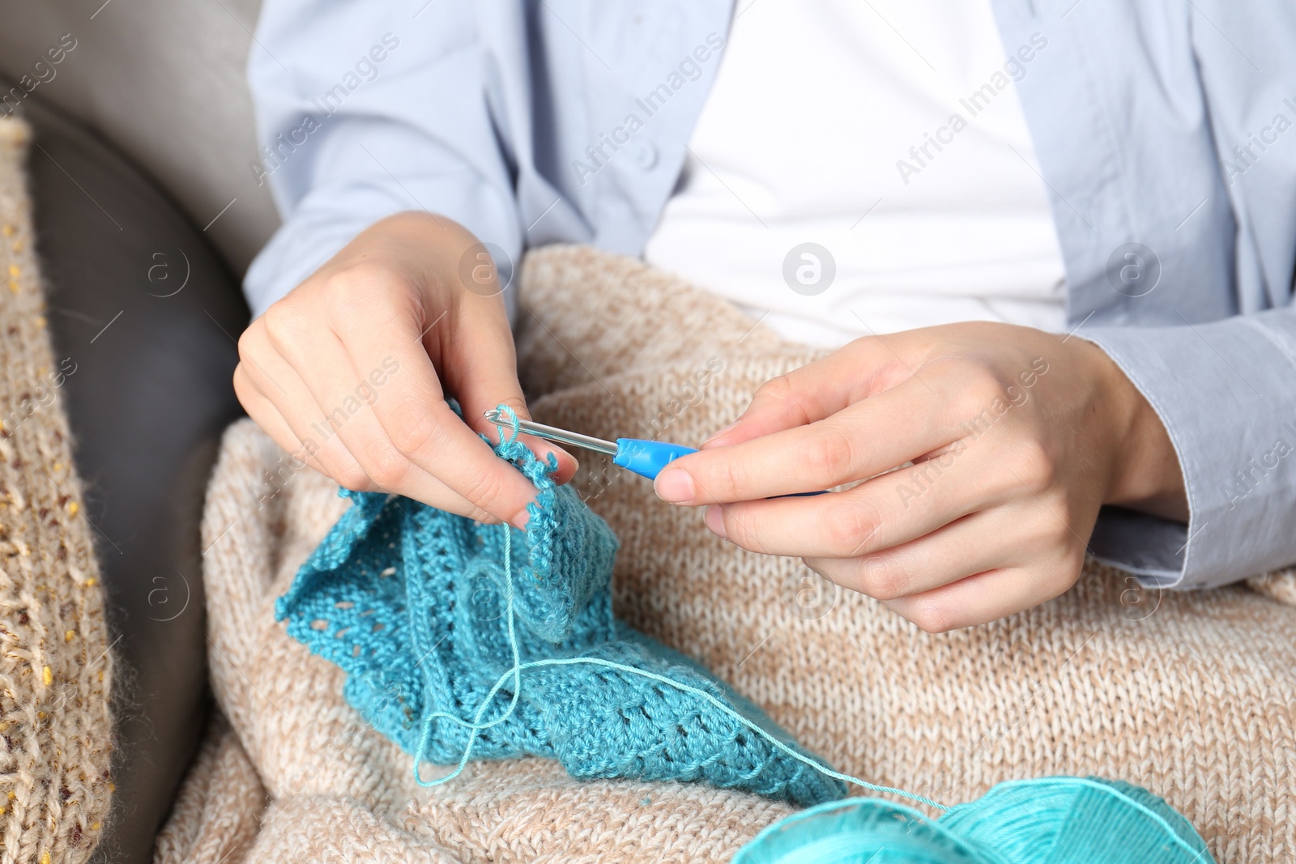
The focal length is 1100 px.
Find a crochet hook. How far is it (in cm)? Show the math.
Pixel: (619, 449)
Edge pixels: (486, 416), (820, 494)
Size in pixels = √((820 − 486)² + (494 − 416)²) = 343 px
Physical size ≈ 10.3 cm
Depth = focal length × physical size ÷ size in pixels = 1100 × 10.3 ÷ 343 = 33.0 cm
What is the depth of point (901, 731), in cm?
36.3
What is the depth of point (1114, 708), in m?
0.35
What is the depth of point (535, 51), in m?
0.49
